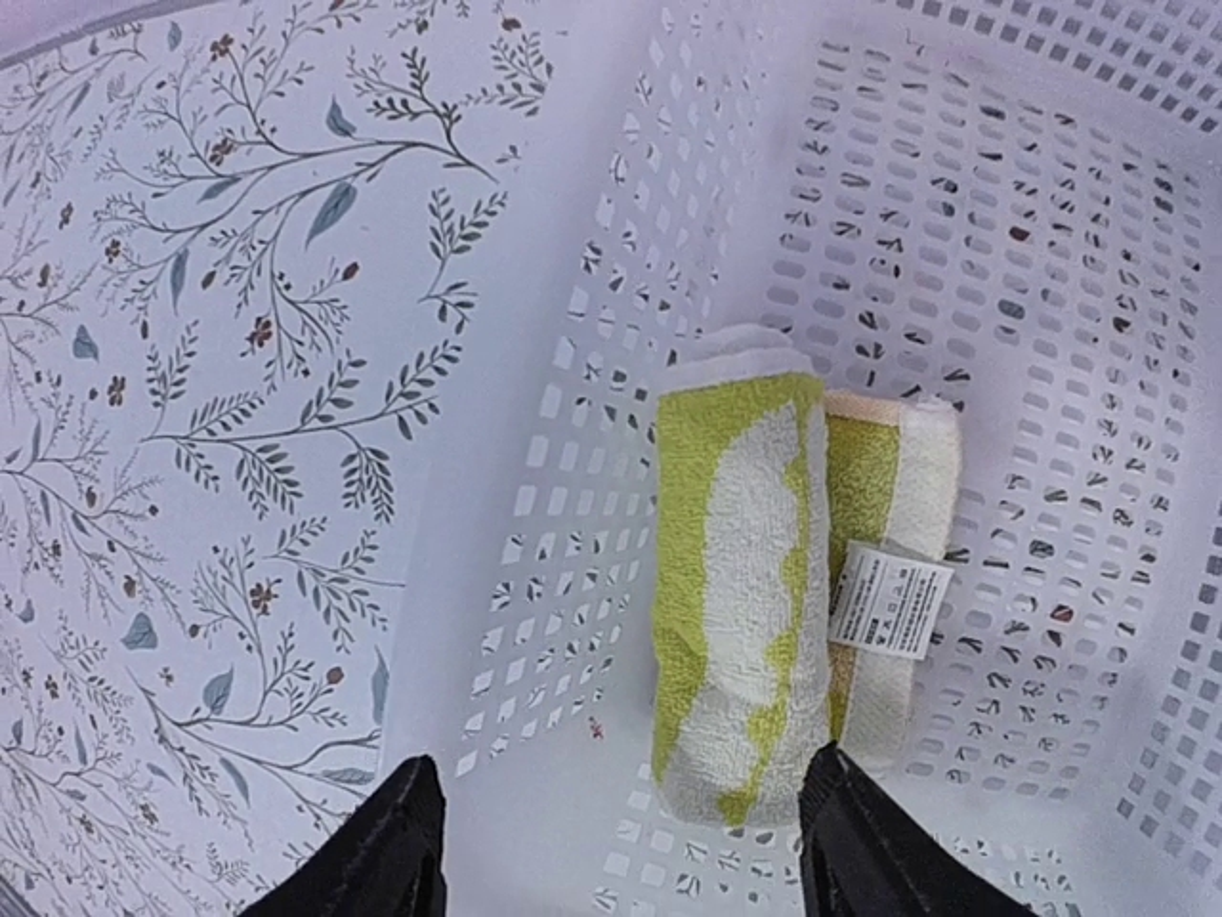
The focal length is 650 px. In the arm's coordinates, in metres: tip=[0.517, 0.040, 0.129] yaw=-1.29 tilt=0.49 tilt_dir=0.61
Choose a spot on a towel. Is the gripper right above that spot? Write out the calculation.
Towel: at (739, 606)
Going straight down, the gripper lands at: (670, 653)
Gap right in the picture: about 0.019 m
Gap up in the picture: about 0.015 m
Picture right, in the arm's axes = (cos(yaw), sin(yaw)) = (cos(-1.29), sin(-1.29)) = (0.277, -0.961)
Picture up, in the arm's axes = (-sin(yaw), cos(yaw)) = (0.961, 0.277)
Move = gap right * picture right + gap up * picture up = 0.019 * (0.277, -0.961) + 0.015 * (0.961, 0.277) = (0.020, -0.014) m
Target = tip + move = (0.517, 0.040) + (0.020, -0.014) = (0.537, 0.026) m
Length of the move = sqrt(0.020^2 + (-0.014)^2) = 0.024 m
Lined up (within 0.02 m)? 0.024 >= 0.02, so no
